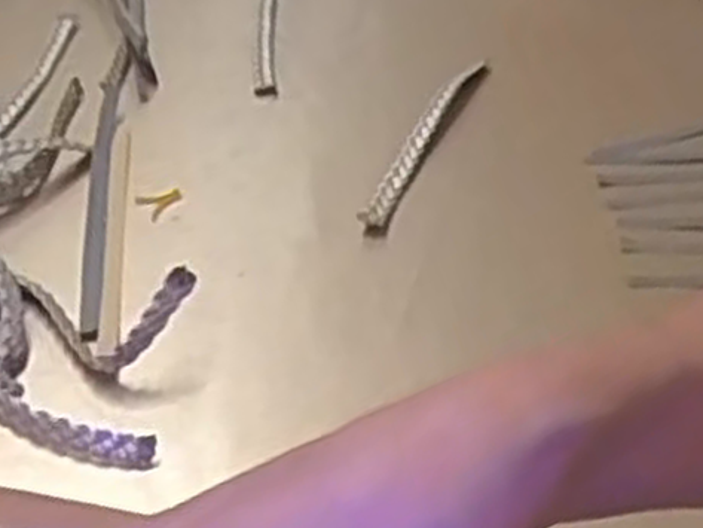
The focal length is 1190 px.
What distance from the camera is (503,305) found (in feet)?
1.843

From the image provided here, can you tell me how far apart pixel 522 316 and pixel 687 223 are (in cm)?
12.4

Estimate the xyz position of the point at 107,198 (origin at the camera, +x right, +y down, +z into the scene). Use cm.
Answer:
(-12.2, -3.3, 60.3)

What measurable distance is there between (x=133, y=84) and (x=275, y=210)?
14.1 centimetres

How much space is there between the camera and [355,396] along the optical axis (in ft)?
1.682

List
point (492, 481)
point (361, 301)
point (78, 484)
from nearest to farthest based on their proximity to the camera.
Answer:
point (492, 481) → point (78, 484) → point (361, 301)

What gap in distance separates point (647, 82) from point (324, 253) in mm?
287

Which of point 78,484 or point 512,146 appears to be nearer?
point 78,484

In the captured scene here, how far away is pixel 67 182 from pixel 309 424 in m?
0.204

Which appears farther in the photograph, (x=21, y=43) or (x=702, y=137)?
(x=21, y=43)

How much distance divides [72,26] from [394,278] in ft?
0.960

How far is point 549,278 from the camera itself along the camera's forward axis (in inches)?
22.77

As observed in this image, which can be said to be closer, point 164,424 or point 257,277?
point 164,424

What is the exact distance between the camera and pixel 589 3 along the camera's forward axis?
0.817 metres

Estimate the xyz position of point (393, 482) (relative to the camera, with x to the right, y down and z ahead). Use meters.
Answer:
(0.008, 0.042, 0.224)

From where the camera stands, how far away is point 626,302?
0.565 m

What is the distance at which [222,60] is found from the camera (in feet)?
2.360

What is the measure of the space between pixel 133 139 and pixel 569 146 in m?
0.253

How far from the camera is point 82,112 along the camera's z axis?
656mm

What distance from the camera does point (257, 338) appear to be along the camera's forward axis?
0.535 metres

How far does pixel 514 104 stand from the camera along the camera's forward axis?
2.352 ft

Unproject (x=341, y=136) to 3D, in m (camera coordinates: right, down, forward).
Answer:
(-0.006, -0.072, 0.669)

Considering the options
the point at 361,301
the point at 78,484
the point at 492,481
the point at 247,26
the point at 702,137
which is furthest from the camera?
the point at 247,26
